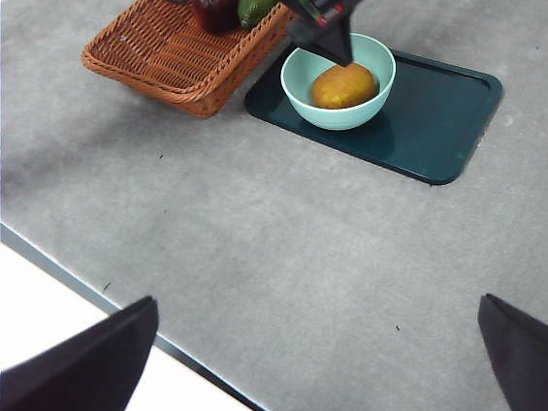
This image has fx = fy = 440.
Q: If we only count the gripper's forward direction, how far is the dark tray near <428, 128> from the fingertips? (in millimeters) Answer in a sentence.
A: The along-axis distance from the fingertips to the dark tray near <428, 128> works out to 367 mm.
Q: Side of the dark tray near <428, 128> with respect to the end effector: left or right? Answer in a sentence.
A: Relative to the end effector, the dark tray near <428, 128> falls on the right.
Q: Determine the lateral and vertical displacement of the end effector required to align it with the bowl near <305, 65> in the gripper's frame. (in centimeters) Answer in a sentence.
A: In the end effector's frame, pointing the fingers straight at the bowl near <305, 65> calls for a shift of 1.5 cm left and 4.0 cm up.
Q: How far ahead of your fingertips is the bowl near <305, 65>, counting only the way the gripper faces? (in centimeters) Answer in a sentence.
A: The bowl near <305, 65> lies ahead of the gripper tips, along the gripper axis, by 40.9 cm.
